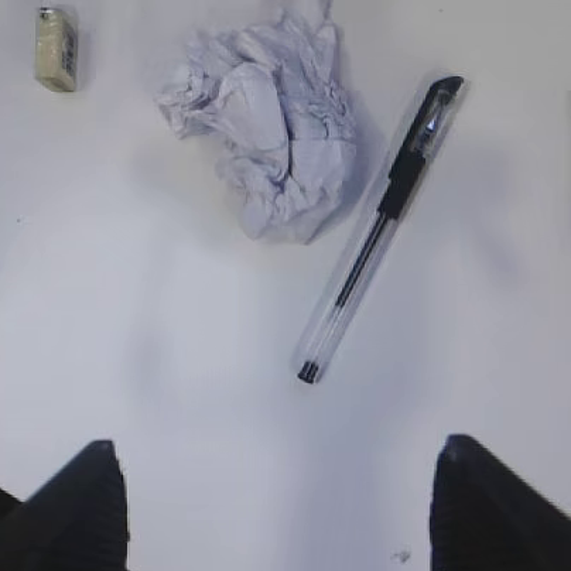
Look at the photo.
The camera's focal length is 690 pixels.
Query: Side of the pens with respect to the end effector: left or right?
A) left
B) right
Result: B
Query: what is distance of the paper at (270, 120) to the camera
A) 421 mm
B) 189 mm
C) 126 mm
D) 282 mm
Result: D
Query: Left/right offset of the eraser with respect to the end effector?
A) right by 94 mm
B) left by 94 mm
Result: B
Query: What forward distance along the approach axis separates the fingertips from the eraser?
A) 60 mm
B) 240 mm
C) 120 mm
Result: B
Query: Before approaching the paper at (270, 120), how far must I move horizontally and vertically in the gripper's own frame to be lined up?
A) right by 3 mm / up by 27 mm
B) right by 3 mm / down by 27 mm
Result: A
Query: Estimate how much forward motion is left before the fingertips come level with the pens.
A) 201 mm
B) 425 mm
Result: A
